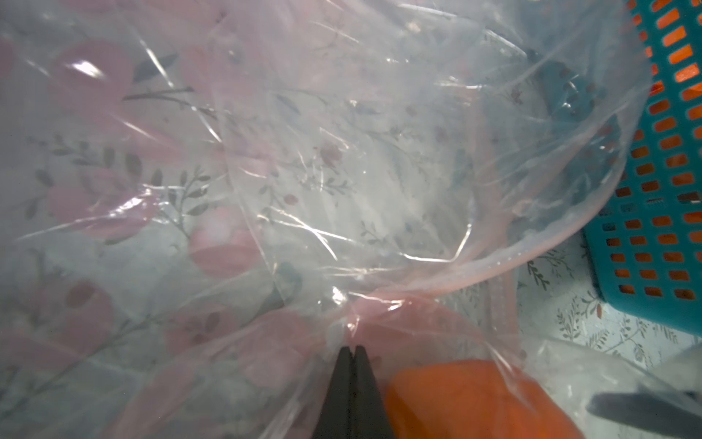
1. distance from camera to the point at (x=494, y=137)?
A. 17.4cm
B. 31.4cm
A
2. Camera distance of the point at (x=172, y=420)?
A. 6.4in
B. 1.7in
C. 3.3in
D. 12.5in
C
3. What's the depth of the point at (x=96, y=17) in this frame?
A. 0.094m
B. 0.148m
A
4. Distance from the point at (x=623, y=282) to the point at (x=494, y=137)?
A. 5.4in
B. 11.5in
A
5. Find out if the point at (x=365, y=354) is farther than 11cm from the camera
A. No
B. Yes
A
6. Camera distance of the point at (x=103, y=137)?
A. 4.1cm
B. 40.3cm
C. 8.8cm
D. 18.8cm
C
